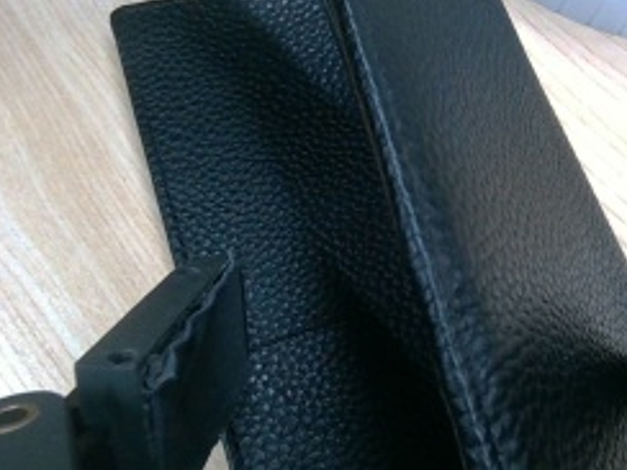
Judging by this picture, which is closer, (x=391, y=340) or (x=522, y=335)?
(x=522, y=335)

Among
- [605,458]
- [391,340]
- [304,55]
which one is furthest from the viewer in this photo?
[304,55]

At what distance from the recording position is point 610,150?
0.148 meters

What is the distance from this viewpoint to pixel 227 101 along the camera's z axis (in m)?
0.141

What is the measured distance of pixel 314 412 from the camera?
117 mm

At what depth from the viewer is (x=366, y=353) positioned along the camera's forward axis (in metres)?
0.120

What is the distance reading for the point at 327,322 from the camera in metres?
0.123

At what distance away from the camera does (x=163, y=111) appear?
5.56 inches

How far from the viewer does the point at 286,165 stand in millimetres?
135

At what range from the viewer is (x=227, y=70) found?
0.473 ft

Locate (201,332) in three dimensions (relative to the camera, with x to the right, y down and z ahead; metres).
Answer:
(-0.014, 0.013, 0.076)

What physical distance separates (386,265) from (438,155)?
53mm

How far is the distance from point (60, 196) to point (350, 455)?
9.2 cm

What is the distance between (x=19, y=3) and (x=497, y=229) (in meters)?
0.148

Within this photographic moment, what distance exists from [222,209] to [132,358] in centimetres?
7.0

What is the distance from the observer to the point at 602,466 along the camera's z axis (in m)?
0.066

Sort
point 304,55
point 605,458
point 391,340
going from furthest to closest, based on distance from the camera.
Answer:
point 304,55, point 391,340, point 605,458

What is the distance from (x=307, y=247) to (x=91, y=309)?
5.1 cm

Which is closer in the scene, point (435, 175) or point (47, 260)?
point (435, 175)

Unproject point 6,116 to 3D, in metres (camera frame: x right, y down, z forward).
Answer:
(-0.075, -0.029, 0.152)

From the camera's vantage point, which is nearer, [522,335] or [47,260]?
[522,335]

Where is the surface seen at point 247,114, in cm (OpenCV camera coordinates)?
(-1.5, -2.9, 14.0)
